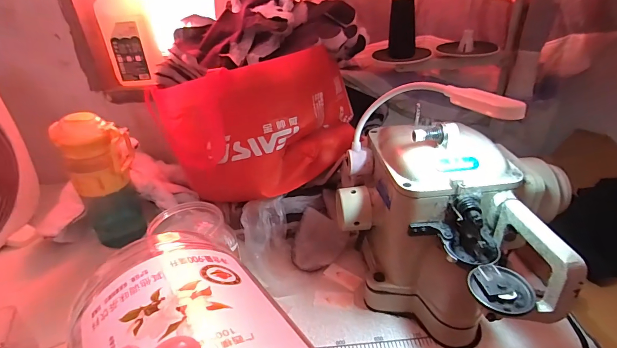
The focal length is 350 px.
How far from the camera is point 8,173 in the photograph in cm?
62.1

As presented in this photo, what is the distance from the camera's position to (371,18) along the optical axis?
2.475 ft

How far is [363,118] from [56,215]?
1.801 ft

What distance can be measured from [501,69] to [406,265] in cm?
52.0

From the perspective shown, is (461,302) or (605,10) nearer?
(461,302)

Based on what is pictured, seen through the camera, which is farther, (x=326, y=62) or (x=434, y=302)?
(x=326, y=62)

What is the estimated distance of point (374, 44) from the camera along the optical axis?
0.756 meters

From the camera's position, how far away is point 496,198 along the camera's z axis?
0.398 m

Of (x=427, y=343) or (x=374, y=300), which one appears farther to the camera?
(x=374, y=300)

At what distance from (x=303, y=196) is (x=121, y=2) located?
0.547 metres

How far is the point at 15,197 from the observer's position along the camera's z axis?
638 mm

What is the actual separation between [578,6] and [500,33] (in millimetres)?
191

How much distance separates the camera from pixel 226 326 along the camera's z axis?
115 millimetres

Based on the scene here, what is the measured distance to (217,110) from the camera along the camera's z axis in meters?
0.512

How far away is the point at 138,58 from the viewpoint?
0.752m

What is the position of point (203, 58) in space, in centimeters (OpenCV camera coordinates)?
(-16.8, -18.3, 55.9)

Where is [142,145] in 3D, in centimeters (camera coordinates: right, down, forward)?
(-38.8, -6.8, 82.0)

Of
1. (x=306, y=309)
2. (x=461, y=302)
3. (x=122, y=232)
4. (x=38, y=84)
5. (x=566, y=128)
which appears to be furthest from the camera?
(x=566, y=128)

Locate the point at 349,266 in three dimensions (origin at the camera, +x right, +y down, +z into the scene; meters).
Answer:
(0.066, 0.148, 0.563)

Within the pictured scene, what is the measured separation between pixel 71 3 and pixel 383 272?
0.738 m

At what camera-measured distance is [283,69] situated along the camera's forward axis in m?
0.498

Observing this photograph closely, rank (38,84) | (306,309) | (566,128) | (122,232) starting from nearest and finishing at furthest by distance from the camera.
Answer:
(306,309) < (122,232) < (38,84) < (566,128)

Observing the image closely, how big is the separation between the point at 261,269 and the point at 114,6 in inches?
23.89
